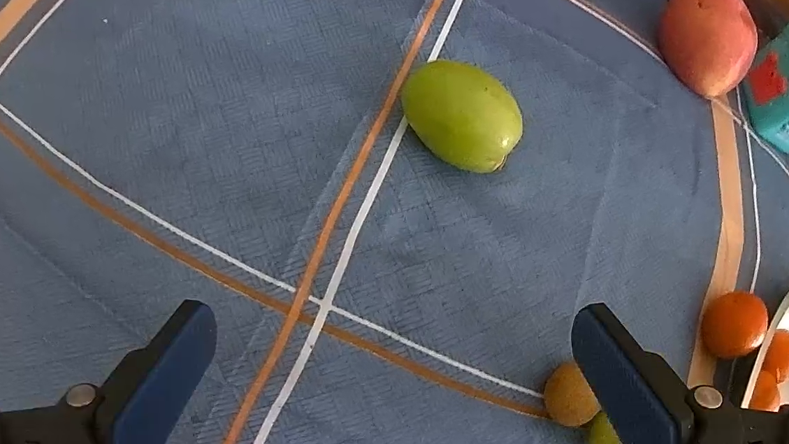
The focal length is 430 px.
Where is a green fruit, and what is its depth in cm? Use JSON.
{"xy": [458, 110], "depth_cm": 15.5}
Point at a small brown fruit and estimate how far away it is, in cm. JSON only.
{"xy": [571, 403], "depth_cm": 13.5}
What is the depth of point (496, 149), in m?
0.159
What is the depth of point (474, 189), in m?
0.174
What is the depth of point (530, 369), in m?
0.153
